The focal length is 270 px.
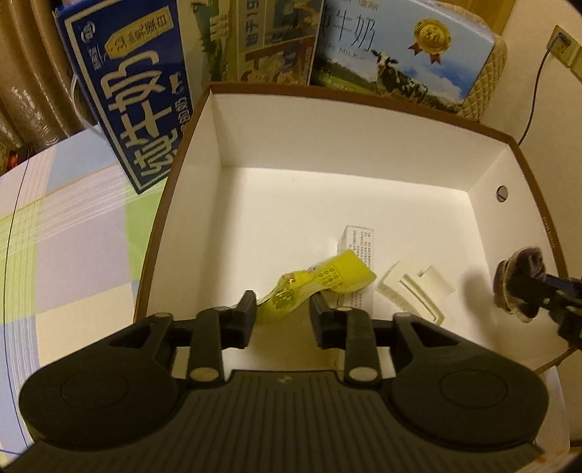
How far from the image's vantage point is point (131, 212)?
27.4 cm

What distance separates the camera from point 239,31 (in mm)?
210

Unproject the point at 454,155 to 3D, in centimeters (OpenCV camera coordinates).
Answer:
(19.8, -8.8, 26.3)

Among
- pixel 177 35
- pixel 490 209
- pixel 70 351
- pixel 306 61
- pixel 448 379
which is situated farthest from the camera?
pixel 306 61

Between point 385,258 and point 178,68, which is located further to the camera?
point 385,258

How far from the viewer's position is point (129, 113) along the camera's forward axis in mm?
200

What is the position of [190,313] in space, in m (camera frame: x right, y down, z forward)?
(-0.074, 0.066, 0.200)

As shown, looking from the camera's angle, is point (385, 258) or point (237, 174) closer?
point (385, 258)

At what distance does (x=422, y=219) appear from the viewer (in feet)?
0.97

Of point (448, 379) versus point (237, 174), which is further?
point (237, 174)

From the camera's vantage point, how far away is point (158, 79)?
19.6 centimetres

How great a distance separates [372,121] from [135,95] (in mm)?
221

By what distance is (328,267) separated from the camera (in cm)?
18.4

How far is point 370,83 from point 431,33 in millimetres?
124

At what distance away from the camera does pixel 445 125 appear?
22.8 centimetres

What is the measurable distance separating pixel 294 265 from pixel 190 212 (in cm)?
11.1

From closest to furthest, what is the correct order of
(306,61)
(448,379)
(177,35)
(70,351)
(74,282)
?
(448,379), (177,35), (70,351), (74,282), (306,61)

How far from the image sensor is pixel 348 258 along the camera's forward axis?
7.45 inches

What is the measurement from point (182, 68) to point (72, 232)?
22.6cm

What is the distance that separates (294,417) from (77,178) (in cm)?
39.5

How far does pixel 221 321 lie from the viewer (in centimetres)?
9.9

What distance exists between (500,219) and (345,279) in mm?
237

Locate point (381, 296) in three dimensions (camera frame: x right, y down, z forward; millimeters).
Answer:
(94, 64, 247)
